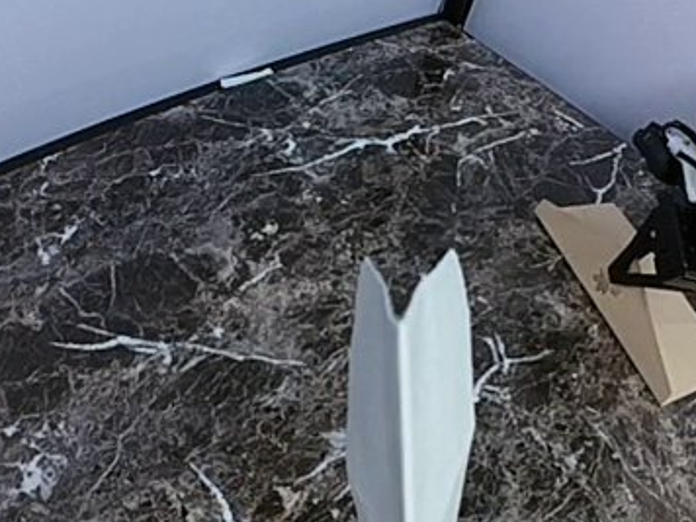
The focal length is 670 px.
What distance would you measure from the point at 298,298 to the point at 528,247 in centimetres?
22.2

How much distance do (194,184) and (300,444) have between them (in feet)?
0.786

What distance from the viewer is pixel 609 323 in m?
0.539

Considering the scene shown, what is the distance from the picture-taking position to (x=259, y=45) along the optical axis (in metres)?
0.682

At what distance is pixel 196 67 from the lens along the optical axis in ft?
2.079

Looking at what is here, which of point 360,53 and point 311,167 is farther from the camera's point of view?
point 360,53

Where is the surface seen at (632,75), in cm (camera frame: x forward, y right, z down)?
(77.9, 36.1, -23.5)

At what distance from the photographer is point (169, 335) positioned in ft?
1.451

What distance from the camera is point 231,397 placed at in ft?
1.389

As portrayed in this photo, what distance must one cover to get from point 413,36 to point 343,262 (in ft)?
1.319

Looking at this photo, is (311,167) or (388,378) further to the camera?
(311,167)

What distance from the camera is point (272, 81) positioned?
0.665m

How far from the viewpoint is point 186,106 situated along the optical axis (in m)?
0.608

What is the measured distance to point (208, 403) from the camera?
416 millimetres

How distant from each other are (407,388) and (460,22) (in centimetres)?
91.6

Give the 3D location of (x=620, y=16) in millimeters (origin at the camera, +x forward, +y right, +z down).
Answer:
(755, 340, -305)

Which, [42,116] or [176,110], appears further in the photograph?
[176,110]

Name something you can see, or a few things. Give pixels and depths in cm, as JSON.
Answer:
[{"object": "sheet", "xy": [413, 413], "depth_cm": 8.4}]
